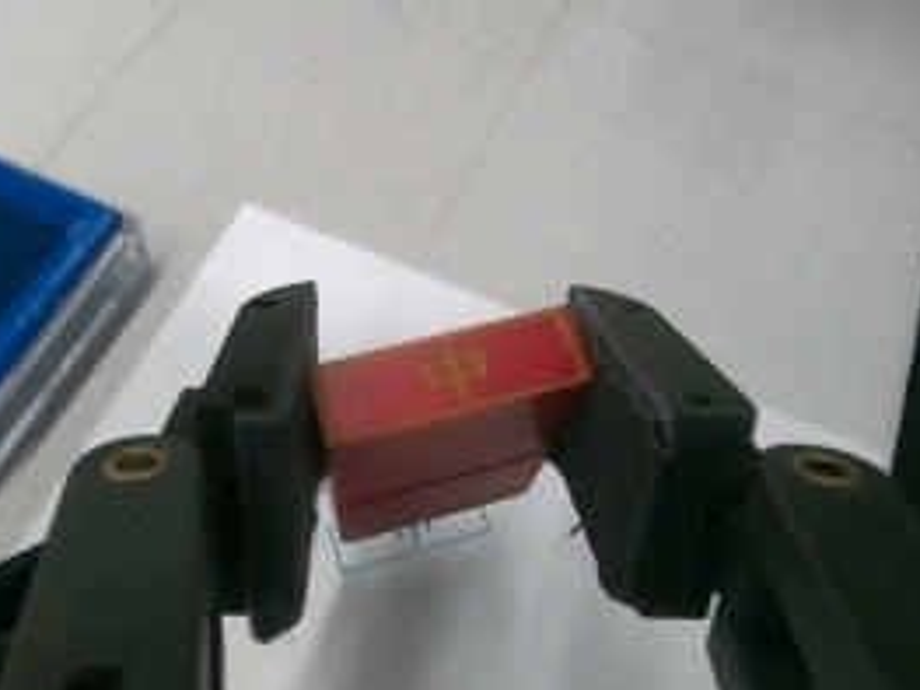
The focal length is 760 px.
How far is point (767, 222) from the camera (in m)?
0.183
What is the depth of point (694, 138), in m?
0.193
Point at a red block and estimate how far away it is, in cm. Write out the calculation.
Location: (446, 408)
Edge pixels: (328, 453), (587, 391)
Size in pixels = sqrt((587 - 328)^2 + (453 - 391)^2) = 266 px
Physical size ≈ 3.4 cm
Distance = focal length * physical size / size in pixels = 760 * 3.4 / 266 = 9.7 cm
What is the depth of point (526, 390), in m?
0.094
